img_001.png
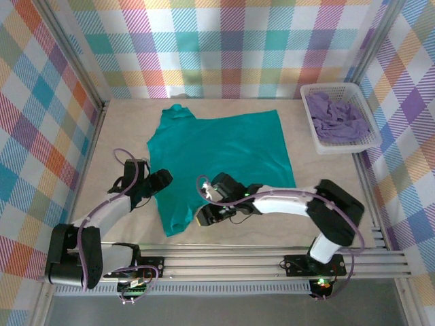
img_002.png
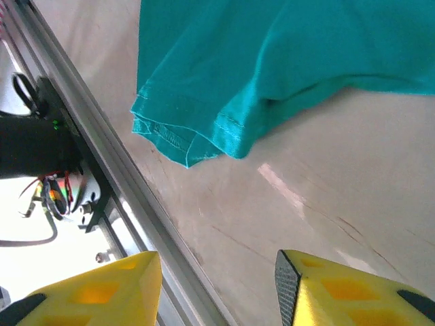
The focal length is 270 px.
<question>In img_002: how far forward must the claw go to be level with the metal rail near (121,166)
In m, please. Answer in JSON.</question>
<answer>{"estimate_m": 0.14}</answer>
